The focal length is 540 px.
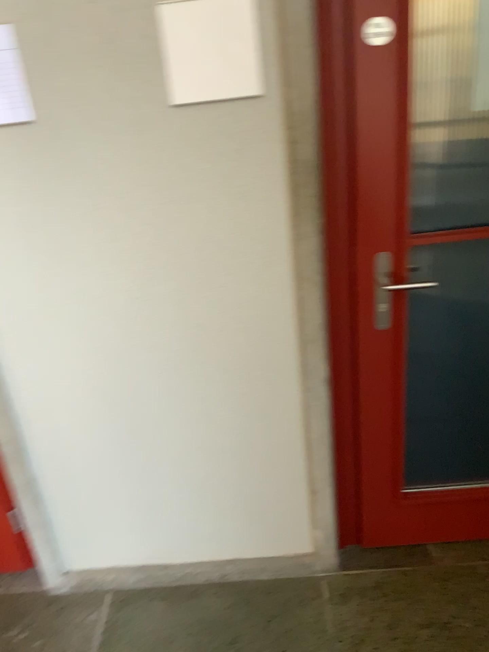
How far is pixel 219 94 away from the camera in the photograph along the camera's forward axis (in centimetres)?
125

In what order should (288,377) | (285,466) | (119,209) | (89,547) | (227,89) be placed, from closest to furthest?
1. (227,89)
2. (119,209)
3. (288,377)
4. (285,466)
5. (89,547)

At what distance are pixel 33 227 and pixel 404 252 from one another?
97 cm

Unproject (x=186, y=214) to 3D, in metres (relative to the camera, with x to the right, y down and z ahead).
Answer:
(-0.14, -0.26, 1.36)

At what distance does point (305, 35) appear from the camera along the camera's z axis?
1270mm

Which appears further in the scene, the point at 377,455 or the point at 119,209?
the point at 377,455

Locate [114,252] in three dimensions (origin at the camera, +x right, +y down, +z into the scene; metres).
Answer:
(-0.33, -0.17, 1.39)

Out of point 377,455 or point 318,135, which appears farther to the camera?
point 377,455

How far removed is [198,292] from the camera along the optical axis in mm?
1444

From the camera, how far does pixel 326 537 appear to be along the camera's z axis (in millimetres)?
1773

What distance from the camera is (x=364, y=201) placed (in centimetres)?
141

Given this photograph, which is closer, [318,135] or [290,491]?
[318,135]

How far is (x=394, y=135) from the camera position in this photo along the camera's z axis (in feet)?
4.34

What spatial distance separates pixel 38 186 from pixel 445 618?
5.53 feet

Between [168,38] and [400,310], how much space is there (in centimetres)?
91

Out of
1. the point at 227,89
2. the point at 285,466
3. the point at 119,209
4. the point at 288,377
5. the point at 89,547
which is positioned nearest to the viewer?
the point at 227,89

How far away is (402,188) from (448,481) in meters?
1.01

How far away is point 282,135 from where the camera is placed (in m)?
1.27

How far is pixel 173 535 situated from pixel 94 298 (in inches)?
33.9

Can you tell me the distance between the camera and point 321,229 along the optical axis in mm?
1461

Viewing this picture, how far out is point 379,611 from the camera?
167 cm

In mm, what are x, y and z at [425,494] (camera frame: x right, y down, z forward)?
(611, 588, 1812)

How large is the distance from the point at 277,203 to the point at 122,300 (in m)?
0.48
